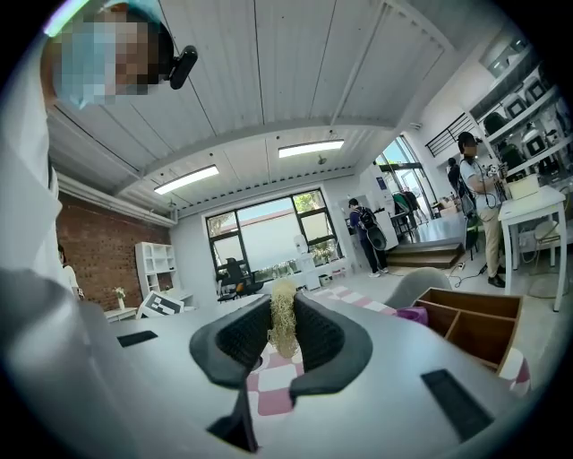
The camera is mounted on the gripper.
From the lens, pixel column 231, row 240 is about 3.63 m away.
Of pixel column 253, row 125 and pixel column 194, row 182, the one farther from the camera is pixel column 194, row 182.
Weighing pixel column 226, row 194 against pixel column 209, row 162 for camera distance, the nearer is pixel column 209, row 162.
Between pixel column 253, row 125 and pixel column 209, row 162, the distance is 1.06 m.
By my estimate, pixel column 324, row 193 is 3.78 m from the camera.
The vector from pixel column 194, row 182 to pixel column 241, row 249 has a length of 2.05 m.
